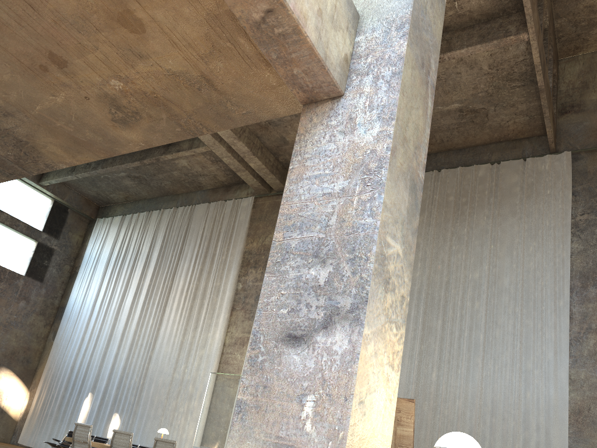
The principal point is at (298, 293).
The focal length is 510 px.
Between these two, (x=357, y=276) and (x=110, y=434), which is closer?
(x=357, y=276)

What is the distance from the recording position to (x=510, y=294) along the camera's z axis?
10.9m

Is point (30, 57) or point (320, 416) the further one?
point (30, 57)

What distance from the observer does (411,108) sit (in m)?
3.38

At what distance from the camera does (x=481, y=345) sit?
10.8 m

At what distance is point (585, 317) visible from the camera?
10133 millimetres

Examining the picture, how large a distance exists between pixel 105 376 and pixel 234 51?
14.4 metres

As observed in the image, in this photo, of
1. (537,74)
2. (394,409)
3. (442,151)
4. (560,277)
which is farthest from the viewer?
(442,151)

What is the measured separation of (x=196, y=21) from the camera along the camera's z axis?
3746 millimetres

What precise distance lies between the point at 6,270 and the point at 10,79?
48.9 ft

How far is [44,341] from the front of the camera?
18.9 m

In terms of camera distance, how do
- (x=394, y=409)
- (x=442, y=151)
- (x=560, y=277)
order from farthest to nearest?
(x=442, y=151)
(x=560, y=277)
(x=394, y=409)

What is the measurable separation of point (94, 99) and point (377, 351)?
3.78 metres

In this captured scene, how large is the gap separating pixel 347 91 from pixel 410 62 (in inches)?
17.8

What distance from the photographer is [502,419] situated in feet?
32.9

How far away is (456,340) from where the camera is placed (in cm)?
1106

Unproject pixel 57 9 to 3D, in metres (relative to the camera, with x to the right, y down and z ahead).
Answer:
(-1.83, -2.15, 3.89)

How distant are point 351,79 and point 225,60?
119cm

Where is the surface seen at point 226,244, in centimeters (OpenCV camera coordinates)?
(-222, -152, 1580)

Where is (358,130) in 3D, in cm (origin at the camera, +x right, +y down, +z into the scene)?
(38, -103, 324)

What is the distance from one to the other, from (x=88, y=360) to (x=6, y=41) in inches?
556

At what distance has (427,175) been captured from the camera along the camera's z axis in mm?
13078

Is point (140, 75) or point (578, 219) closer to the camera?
point (140, 75)
